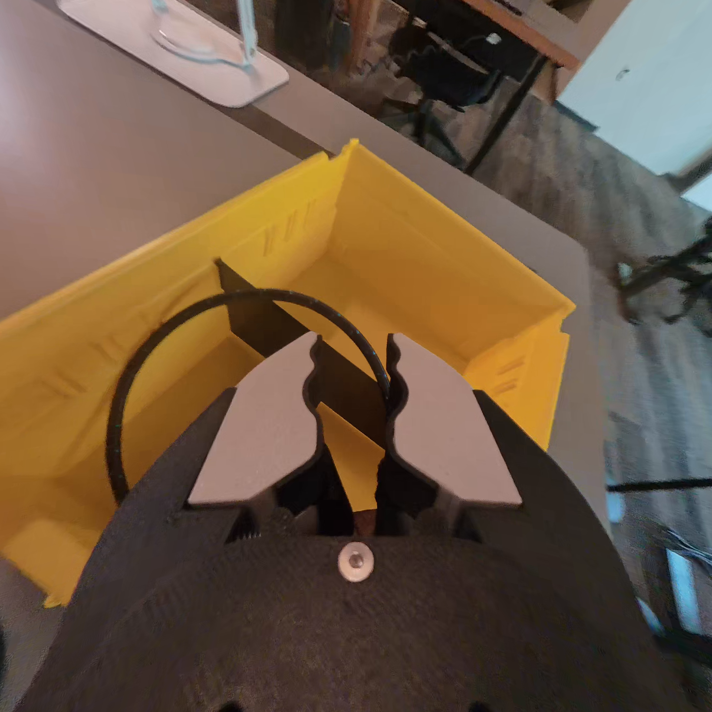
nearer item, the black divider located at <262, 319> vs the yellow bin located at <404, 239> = black divider
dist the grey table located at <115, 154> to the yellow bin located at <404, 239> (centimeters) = 28.4
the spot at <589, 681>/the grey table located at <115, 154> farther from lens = grey table located at <115, 154>
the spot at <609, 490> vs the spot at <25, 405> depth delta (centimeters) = 97.6
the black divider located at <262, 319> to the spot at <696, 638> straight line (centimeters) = 164.0
